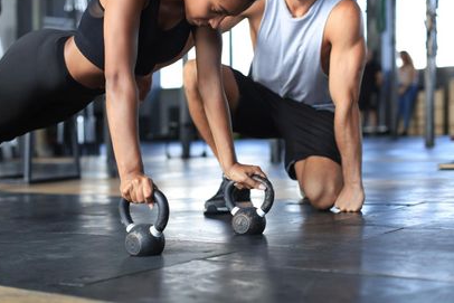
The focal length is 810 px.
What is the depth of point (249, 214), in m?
2.13
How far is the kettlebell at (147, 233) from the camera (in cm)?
181.0
